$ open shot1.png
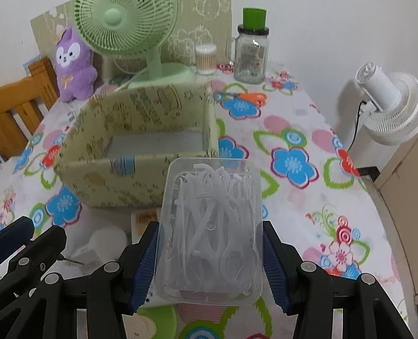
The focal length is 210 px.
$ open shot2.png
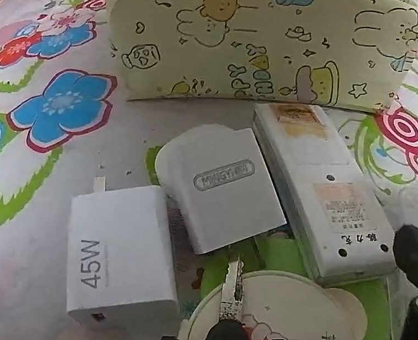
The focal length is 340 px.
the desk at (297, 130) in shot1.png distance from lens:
14.6 inches
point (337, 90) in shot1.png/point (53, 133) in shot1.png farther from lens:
point (337, 90) in shot1.png
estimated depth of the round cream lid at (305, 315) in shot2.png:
4.9 inches
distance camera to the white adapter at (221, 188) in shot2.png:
5.6 inches
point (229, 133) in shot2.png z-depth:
6.0 inches
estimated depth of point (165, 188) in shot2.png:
6.0 inches
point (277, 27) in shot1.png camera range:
19.2 inches
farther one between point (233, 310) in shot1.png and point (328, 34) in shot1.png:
point (328, 34) in shot1.png
